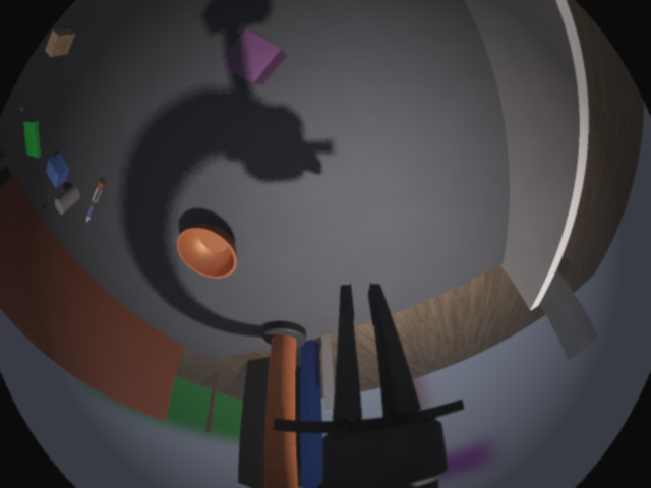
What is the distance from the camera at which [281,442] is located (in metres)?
0.221

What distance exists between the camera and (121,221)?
0.742 ft

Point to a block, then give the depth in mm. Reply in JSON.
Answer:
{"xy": [253, 58], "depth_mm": 111}

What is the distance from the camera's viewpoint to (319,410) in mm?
1358

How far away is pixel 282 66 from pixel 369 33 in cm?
8.3

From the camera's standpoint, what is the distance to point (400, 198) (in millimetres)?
233

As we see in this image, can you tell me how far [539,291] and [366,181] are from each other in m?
0.310

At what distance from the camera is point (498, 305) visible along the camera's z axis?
5.684 ft

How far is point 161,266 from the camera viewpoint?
0.947 ft

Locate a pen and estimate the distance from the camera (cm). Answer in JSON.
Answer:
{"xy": [95, 198], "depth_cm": 18.5}

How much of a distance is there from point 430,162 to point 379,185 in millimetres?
63

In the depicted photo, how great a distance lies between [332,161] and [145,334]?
2.852 ft

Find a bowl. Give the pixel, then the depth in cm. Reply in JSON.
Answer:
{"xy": [208, 250], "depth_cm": 26.4}

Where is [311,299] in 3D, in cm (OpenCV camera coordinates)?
(-2.2, 9.0, 34.5)

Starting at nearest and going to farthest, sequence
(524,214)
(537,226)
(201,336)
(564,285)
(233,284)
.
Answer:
(537,226), (524,214), (233,284), (201,336), (564,285)

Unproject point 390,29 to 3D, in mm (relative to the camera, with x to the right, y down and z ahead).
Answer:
(57, -188, 118)

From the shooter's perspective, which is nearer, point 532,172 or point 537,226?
point 532,172

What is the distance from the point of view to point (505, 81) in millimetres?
122

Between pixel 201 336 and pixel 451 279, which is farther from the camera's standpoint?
pixel 201 336

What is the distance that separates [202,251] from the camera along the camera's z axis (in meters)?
0.260
